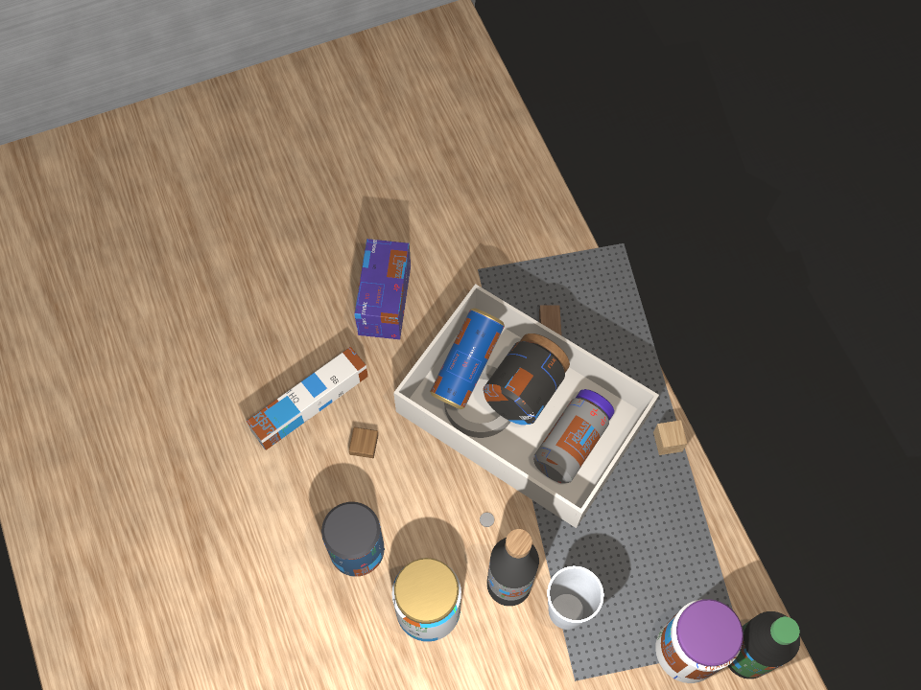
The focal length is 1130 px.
For this image, determine the depth of the can at (353,539).
4.6 feet
Depth of the block at (670,437) from the viewer?
5.1 feet
Estimate the true distance between the can at (353,539) and the jar at (427,599).
0.4 feet
Looking at this photo, what's the depth of the jar at (427,599)?
4.5 feet
Tell me: the point at (677,651) or the point at (899,578), which is nearer the camera?
the point at (677,651)
